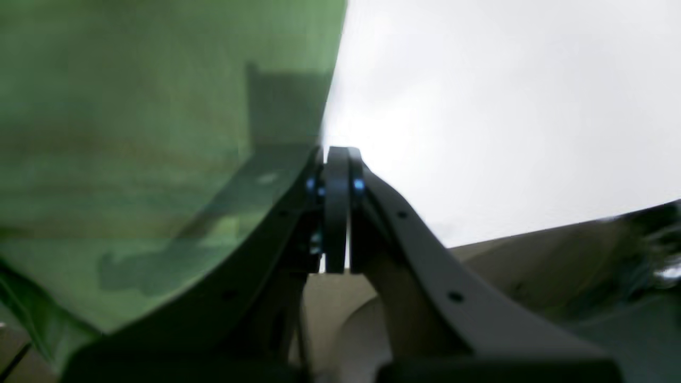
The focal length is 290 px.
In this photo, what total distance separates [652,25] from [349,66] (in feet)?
0.468

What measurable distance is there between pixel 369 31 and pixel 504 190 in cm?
12.3

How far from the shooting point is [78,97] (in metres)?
0.101

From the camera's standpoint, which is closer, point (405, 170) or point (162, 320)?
point (162, 320)

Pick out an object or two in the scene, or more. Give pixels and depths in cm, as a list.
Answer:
- shirt (160, 133): 11.3 cm

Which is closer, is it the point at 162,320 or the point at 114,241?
the point at 162,320

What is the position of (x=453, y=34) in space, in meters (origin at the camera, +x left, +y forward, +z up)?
(-0.044, 0.115, 0.062)

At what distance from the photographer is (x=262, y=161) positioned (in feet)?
0.422

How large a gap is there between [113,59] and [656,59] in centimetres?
23.8

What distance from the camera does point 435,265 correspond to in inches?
2.57

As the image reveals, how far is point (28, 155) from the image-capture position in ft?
0.351

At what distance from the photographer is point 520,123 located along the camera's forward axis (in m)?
0.148

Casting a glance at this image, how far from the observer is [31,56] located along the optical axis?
9.1 cm

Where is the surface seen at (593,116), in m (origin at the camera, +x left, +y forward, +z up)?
(-0.136, 0.155, 0.040)

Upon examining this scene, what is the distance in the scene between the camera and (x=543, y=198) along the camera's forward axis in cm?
18.6

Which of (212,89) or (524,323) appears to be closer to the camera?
(524,323)

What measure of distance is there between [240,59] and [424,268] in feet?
0.310

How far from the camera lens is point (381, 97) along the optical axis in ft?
0.410
